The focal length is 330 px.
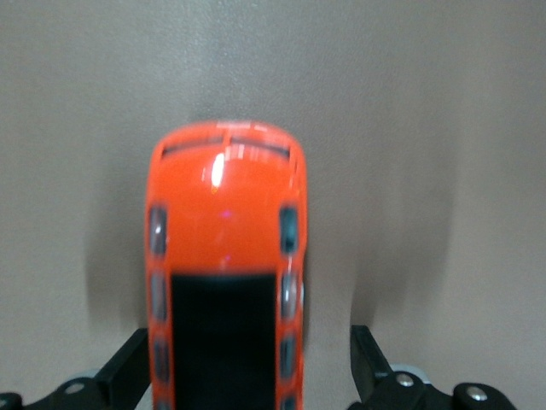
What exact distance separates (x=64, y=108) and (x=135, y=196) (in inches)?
1.69

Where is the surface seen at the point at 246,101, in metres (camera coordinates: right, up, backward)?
(-0.011, 0.043, -0.131)

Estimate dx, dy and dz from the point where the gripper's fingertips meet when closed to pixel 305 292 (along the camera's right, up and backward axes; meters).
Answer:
(0.023, 0.026, 0.023)

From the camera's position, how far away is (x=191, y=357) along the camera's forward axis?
0.379 ft

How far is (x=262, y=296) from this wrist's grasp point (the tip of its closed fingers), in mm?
58

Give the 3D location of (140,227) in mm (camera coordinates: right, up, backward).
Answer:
(-55, -8, -134)

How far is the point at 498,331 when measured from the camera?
0.15 m

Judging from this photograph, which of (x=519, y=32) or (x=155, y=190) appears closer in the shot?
(x=155, y=190)

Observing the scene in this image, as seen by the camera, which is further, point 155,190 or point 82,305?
point 82,305

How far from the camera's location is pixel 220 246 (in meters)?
0.11

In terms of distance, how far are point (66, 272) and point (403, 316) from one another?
0.473 feet

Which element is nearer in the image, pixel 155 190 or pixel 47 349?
pixel 155 190

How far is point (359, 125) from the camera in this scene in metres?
0.14

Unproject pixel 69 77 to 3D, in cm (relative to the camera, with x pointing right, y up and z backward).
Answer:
(-7.9, 5.1, -12.6)

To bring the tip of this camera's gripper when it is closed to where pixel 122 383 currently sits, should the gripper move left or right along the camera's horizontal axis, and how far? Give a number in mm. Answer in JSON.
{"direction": "left", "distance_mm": 45}

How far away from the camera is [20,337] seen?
136mm

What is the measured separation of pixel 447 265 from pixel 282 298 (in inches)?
3.03

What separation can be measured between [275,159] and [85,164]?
76 millimetres

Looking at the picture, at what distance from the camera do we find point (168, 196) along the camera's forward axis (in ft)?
0.37

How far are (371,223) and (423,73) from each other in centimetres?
6.5

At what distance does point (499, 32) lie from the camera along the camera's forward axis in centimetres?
13.5

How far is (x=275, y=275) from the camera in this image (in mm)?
117

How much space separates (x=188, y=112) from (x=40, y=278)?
0.09 meters

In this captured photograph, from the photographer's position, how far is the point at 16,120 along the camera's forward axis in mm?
127
